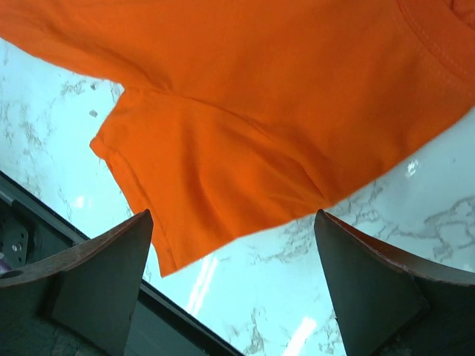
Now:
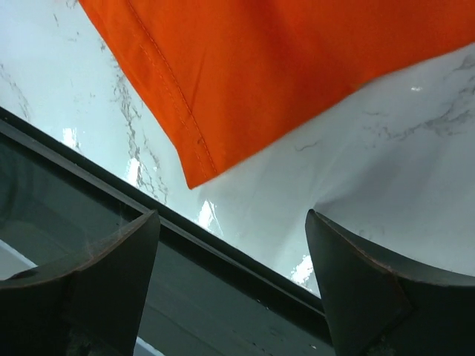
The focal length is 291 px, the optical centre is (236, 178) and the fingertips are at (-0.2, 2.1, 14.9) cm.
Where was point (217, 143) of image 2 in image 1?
[177, 253]
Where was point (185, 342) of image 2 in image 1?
out of view
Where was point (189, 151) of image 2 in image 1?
[162, 254]
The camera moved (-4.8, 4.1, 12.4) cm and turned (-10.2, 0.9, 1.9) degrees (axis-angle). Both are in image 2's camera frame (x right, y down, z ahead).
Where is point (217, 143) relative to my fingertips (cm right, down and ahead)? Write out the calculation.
In image 1: (177, 253)
Lens distortion: small
Corrected for the turn = (177, 253) rotated by (10.2, -0.9, -1.9) degrees = (176, 202)
Shift in y = 202 - 143 = 59 px
Pixels from centre = 202 - 178 = 24 px
Depth = (focal length * move down - pixels from centre * move ahead) / shift = (291 * 4.1 - 24 * 12.4) / 59 = (1193.1 - 297.6) / 59 = 895.5 / 59 = 15.2 cm
Right of the camera = (x - centre x) * depth / focal length = (217 - 236) * 15.2 / 291 = -1.0 cm
Down from the camera = (y - centre y) * depth / focal length = (143 - 178) * 15.2 / 291 = -1.8 cm
From the fingertips = (right, down, depth) - fingertips = (-1.0, -1.8, 15.2) - (-0.2, 2.1, 14.9) = (-0.8, -3.9, 0.3) cm
Between the fingers? no
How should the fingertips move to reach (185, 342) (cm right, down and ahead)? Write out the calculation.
In image 1: out of view, so can't triangulate
Depth ~ 23.2 cm
Right of the camera = (x - centre x) * depth / focal length = (185 - 236) * 23.2 / 291 = -4.1 cm
Down from the camera = (y - centre y) * depth / focal length = (342 - 178) * 23.2 / 291 = 13.1 cm
From the fingertips = (right, down, depth) - fingertips = (-4.1, 13.1, 23.2) - (-0.2, 2.1, 14.9) = (-3.9, 11.0, 8.3) cm
Between the fingers? no
